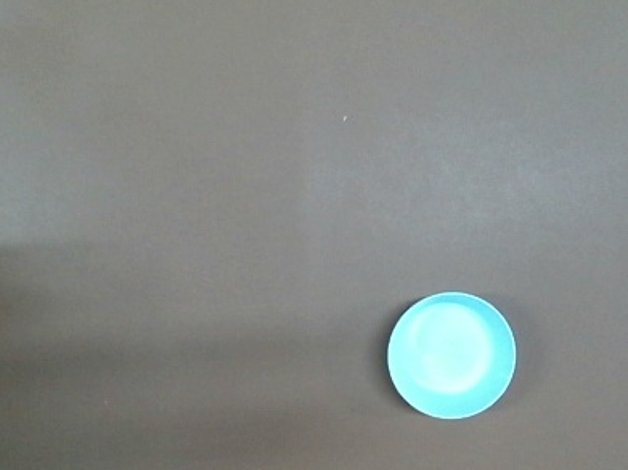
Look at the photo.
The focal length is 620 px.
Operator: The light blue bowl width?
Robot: 121 millimeters
